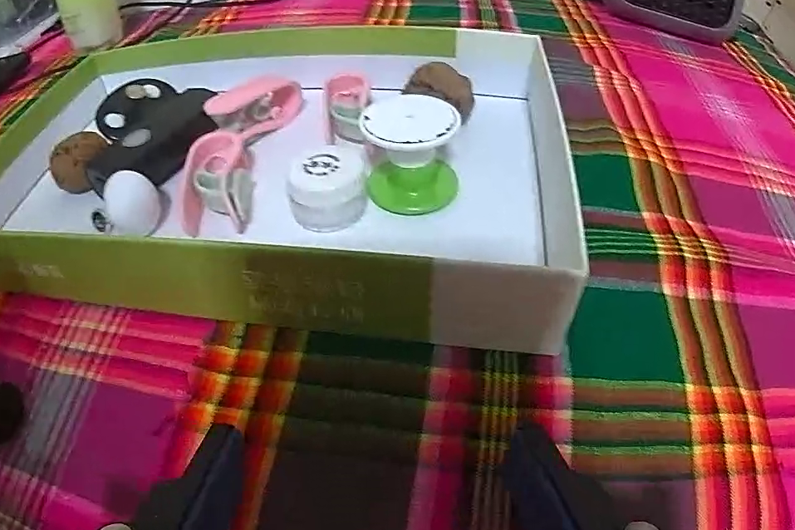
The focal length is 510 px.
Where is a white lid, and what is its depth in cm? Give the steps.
Pixel: (327, 175)
Opposite edges: (288, 176), (365, 176)
Apparent span = 365 − 288 = 77 px
Real span ≈ 2.6 cm
Distance from the camera = focal length × real span ÷ apparent span = 510 × 2.6 ÷ 77 = 17.2 cm
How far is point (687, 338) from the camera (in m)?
0.14
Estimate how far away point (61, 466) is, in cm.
12.6
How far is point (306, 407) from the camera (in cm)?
13.6
